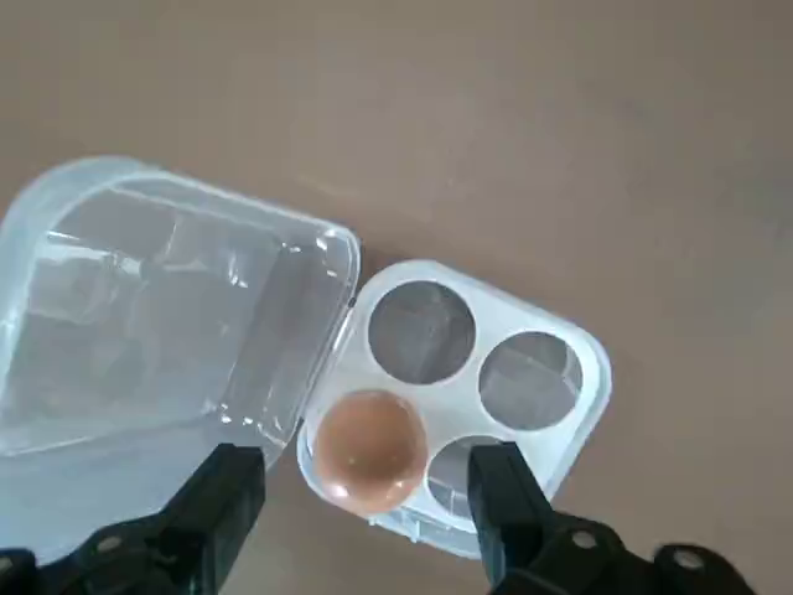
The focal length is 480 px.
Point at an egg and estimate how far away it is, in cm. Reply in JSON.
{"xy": [369, 440], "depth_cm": 16.5}
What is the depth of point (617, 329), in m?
0.21
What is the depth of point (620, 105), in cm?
19.5
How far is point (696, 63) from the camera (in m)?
0.19
